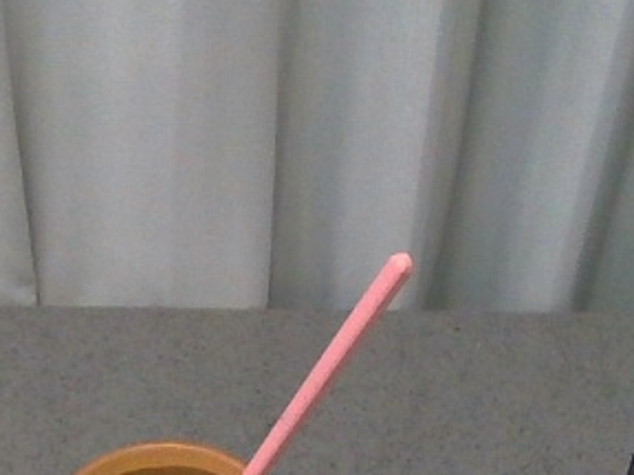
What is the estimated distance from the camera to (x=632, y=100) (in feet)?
2.129

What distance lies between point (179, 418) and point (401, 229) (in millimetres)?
213

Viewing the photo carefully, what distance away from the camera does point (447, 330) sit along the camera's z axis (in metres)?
0.639

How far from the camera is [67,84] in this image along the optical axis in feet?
1.856

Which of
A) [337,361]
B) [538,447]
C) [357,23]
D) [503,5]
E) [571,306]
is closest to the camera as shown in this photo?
[337,361]

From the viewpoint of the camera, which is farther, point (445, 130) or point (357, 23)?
point (445, 130)

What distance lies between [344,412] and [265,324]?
10.5 cm

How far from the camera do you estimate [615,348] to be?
0.639 meters

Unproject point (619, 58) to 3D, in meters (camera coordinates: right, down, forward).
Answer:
(0.190, -0.114, 0.602)

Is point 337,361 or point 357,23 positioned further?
point 357,23

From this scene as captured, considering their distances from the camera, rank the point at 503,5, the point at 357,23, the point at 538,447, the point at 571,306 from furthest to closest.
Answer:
the point at 571,306 > the point at 503,5 > the point at 357,23 > the point at 538,447

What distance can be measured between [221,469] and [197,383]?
0.797 feet

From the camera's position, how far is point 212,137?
0.574m

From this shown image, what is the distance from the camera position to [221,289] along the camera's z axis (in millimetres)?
633

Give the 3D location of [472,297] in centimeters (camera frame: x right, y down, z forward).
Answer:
(12.0, 4.9, 72.1)

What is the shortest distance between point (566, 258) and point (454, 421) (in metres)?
0.183

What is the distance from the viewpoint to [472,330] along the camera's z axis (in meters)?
0.642

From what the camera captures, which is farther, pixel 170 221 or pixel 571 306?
pixel 571 306

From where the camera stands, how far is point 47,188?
0.600 metres

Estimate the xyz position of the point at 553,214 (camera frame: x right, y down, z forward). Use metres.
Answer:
(0.165, -0.016, 0.660)

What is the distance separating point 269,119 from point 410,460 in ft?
0.771

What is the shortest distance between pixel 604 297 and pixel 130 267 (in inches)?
14.97

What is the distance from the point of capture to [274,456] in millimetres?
295
